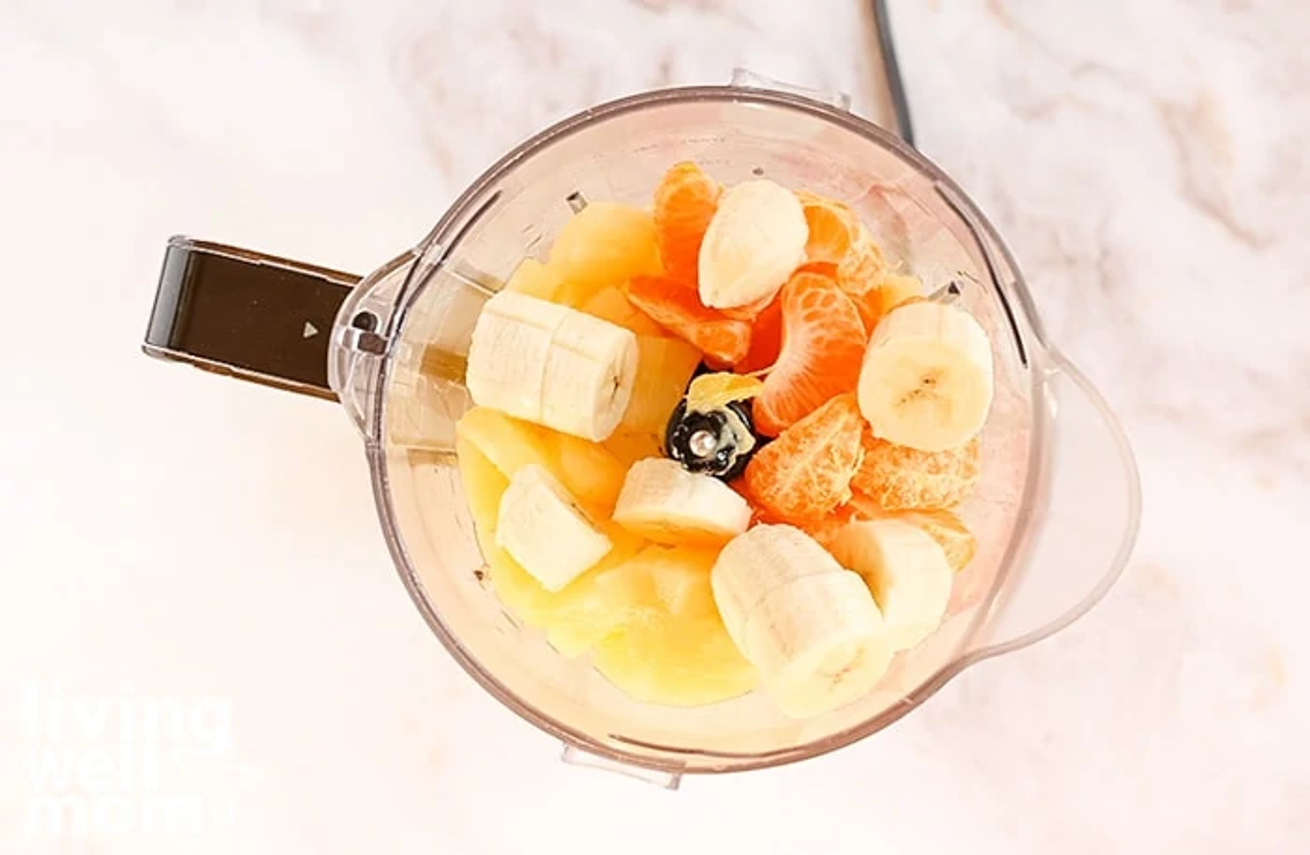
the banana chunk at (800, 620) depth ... 49.3 cm.
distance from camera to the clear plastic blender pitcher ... 57.2 cm.
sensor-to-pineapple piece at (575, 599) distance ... 52.4 cm.
